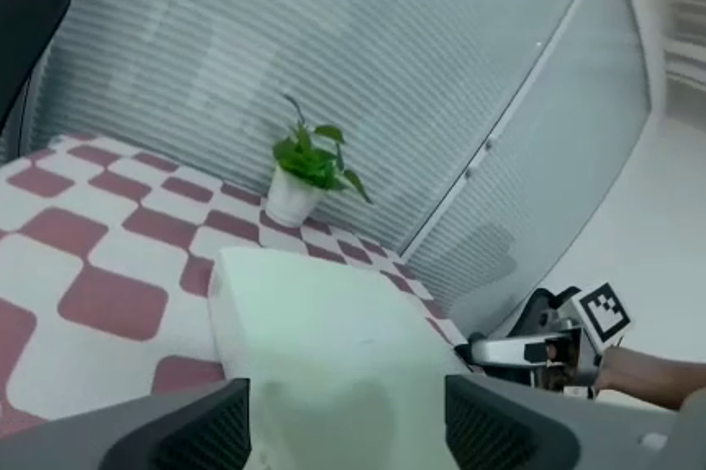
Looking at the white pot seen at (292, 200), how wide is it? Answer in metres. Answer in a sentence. From the image, the width of the white pot seen at (292, 200) is estimated at 0.084 m.
